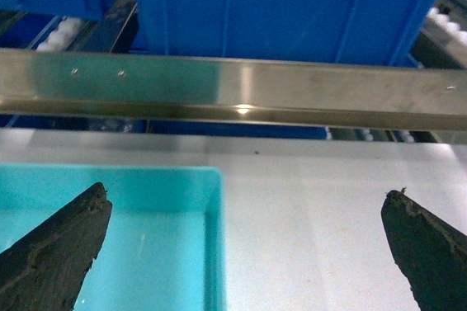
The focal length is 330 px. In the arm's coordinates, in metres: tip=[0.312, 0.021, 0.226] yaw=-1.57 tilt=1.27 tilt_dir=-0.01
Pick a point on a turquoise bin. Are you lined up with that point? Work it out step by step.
Turquoise bin: at (158, 261)
Where the gripper would land if it went straight down: below the image
Error right in the image ~ -0.068 m
Error up in the image ~ 0.092 m
Image right, in the arm's axes = (cos(yaw), sin(yaw)) = (cos(-1.57), sin(-1.57)) = (0.001, -1.000)
Image up, in the arm's axes = (-sin(yaw), cos(yaw)) = (1.000, 0.001)
Move = error right * image right + error up * image up = -0.068 * (0.001, -1.000) + 0.092 * (1.000, 0.001) = (0.092, 0.068) m
Target = tip + move = (0.312, 0.021) + (0.092, 0.068) = (0.404, 0.089) m
Length of the move = sqrt(0.092**2 + 0.068**2) = 0.114 m
Lined up (within 0.02 m)? 0.114 >= 0.02, so no
